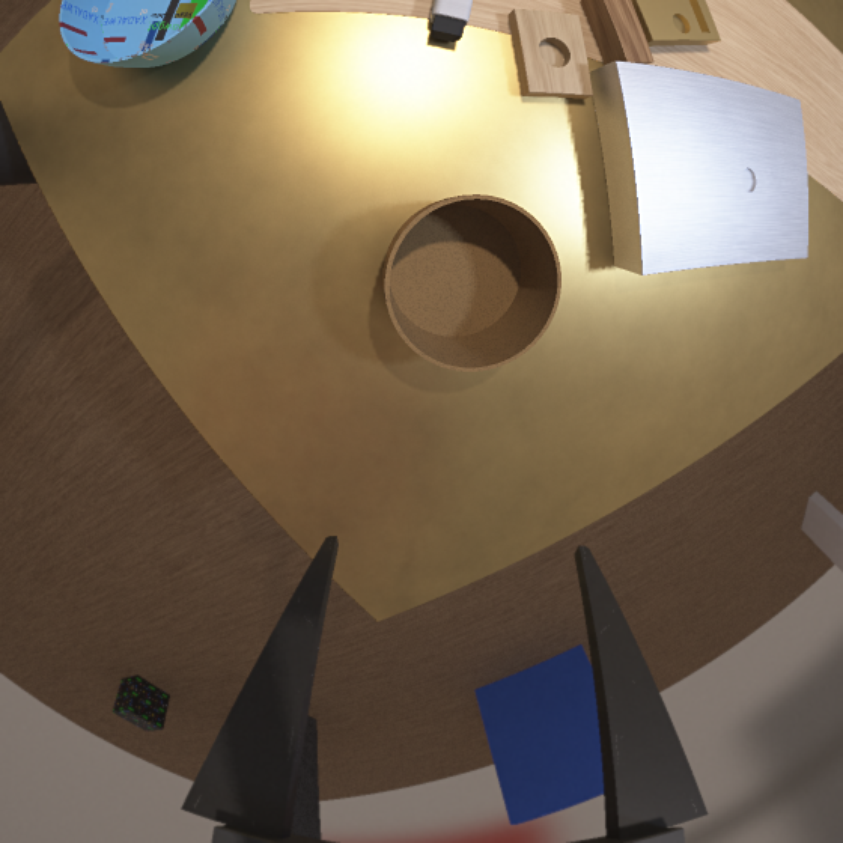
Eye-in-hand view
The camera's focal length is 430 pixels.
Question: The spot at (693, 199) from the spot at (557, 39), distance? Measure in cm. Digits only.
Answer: 15

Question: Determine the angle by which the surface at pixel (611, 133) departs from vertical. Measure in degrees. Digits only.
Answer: 0

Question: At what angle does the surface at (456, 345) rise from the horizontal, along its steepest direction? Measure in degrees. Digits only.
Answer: 84

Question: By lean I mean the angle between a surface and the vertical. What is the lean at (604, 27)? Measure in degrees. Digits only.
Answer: 0

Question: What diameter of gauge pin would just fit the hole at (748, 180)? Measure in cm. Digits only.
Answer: 2

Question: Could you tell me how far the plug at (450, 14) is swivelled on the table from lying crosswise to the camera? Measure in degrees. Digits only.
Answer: 80

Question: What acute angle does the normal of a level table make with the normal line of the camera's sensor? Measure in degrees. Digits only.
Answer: 29

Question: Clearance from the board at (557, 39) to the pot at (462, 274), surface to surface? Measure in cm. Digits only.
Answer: 9

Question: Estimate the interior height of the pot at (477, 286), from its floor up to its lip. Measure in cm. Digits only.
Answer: 5

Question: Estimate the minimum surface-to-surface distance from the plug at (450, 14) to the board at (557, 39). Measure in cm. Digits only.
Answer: 3

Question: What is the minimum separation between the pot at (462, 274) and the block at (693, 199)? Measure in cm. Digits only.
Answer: 7

